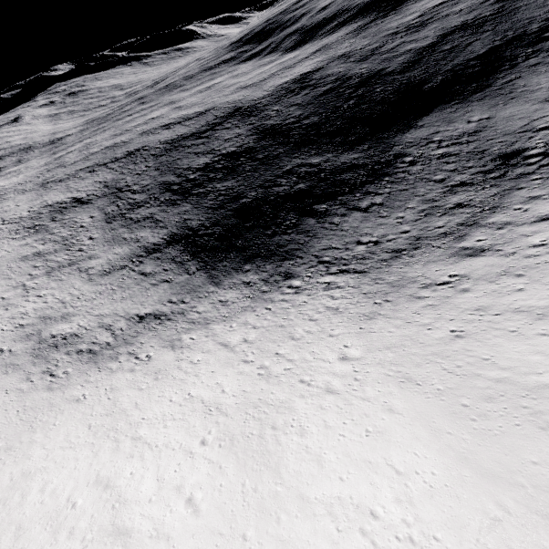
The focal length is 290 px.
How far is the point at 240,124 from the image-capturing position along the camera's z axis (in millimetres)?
65571

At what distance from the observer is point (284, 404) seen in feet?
63.0

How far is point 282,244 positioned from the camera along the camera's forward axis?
123ft

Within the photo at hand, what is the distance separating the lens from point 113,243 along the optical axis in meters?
45.6

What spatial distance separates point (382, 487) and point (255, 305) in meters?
20.9

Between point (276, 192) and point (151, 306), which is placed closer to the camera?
point (151, 306)

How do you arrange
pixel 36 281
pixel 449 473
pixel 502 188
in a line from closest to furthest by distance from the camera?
pixel 449 473 → pixel 502 188 → pixel 36 281

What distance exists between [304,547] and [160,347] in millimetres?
23104

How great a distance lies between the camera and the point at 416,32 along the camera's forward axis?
61.1 meters

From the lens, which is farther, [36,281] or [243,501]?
[36,281]

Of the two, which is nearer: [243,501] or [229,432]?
[243,501]

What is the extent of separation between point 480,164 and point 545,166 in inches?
224

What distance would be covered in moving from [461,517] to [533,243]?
813 inches

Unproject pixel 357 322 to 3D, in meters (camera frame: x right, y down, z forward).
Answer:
(6.94, 3.99, 24.50)

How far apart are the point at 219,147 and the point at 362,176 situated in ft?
113

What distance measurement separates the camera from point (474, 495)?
37.7 ft

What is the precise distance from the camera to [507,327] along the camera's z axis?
1836 centimetres

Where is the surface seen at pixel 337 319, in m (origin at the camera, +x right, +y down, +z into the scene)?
(5.54, 3.95, 25.74)

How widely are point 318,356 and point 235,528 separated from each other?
12.0 meters

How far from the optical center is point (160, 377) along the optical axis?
2628 centimetres

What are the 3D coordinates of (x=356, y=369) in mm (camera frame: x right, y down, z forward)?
(5570, 6522, 20143)

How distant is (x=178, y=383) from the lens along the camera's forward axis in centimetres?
2478

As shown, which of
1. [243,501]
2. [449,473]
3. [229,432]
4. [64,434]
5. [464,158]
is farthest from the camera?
[464,158]
